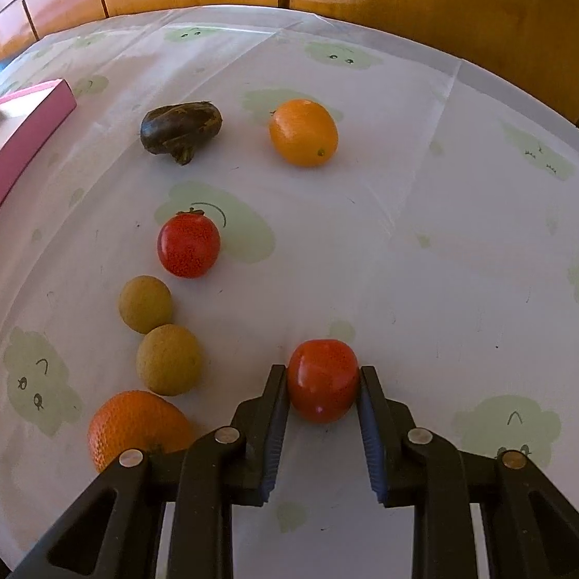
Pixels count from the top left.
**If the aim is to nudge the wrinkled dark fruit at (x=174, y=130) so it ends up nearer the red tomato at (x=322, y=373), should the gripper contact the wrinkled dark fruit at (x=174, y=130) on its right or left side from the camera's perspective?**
Left

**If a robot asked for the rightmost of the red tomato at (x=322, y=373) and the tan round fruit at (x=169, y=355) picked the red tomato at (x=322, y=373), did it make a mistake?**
No

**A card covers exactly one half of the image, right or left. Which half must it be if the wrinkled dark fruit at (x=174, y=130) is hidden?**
Left

